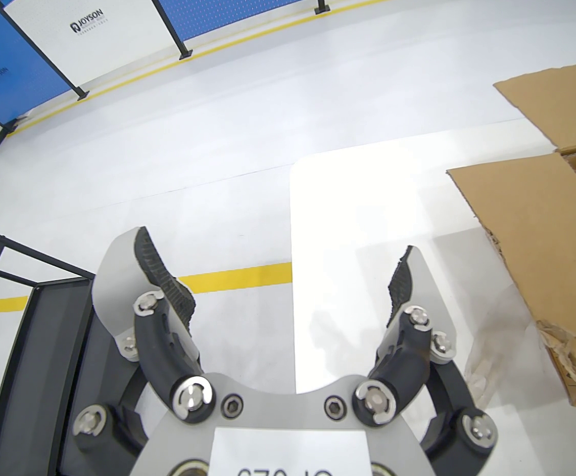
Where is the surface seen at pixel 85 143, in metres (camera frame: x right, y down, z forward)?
(-1.794, -0.836, 2.019)

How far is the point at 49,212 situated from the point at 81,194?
0.983ft

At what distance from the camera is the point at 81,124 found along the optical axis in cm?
221.5

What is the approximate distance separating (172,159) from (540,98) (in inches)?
69.79

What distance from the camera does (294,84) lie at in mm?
1701

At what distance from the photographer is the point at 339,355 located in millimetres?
324

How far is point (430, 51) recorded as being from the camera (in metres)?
1.562

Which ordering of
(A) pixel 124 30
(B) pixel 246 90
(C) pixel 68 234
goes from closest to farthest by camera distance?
1. (C) pixel 68 234
2. (B) pixel 246 90
3. (A) pixel 124 30

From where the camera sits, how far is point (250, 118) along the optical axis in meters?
1.635

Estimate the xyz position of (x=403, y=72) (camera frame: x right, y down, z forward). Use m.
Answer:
(0.732, -1.046, 1.516)

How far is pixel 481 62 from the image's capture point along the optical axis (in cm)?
142.3

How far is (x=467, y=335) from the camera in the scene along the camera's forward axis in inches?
11.95

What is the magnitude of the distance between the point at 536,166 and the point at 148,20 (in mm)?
3129

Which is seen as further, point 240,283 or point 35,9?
point 35,9

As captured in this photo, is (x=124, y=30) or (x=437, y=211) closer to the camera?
(x=437, y=211)

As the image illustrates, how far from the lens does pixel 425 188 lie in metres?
0.411

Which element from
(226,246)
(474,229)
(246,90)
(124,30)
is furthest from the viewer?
(124,30)

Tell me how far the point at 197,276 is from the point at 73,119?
2.520 meters

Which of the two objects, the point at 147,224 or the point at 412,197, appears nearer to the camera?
the point at 412,197

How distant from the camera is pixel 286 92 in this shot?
66.10 inches

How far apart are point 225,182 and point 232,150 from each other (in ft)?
0.853

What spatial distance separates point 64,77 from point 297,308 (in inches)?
146.68

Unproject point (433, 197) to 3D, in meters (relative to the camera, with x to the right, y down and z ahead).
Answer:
(0.238, -0.066, 0.401)
